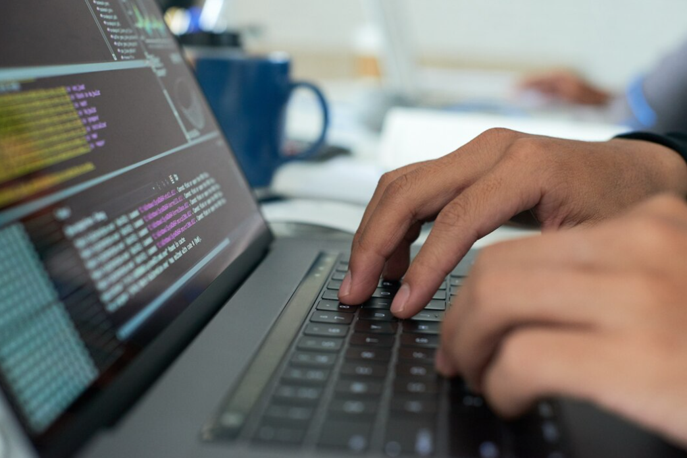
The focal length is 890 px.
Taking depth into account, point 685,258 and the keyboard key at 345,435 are 15.1 centimetres apart.
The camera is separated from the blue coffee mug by 59.8 centimetres.
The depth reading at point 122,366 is 37.2 centimetres.
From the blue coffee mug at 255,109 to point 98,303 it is 25.6 centimetres.
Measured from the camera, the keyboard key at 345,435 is 35.3 centimetres away.
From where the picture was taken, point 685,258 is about 35.0 centimetres away.
